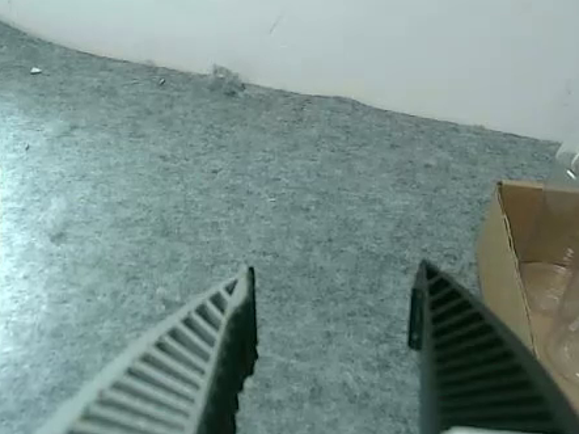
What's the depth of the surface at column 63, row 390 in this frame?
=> I'd estimate 0.264 meters.
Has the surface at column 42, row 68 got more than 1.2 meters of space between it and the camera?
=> No
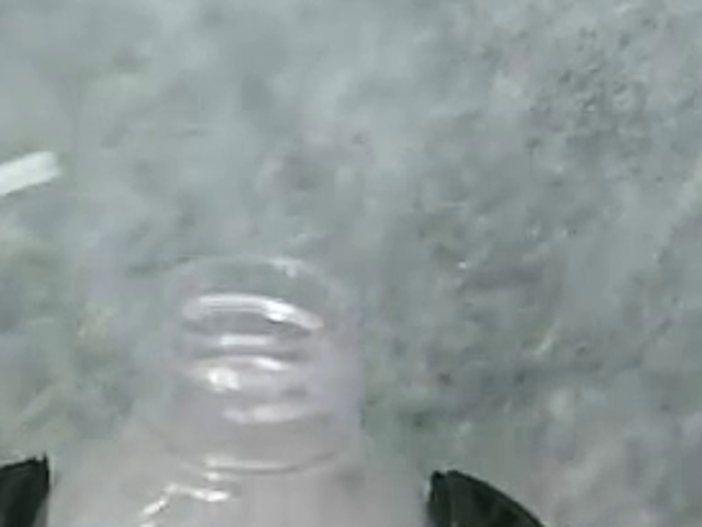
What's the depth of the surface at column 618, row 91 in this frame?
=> I'd estimate 0.156 meters.
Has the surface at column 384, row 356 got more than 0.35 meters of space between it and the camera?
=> No
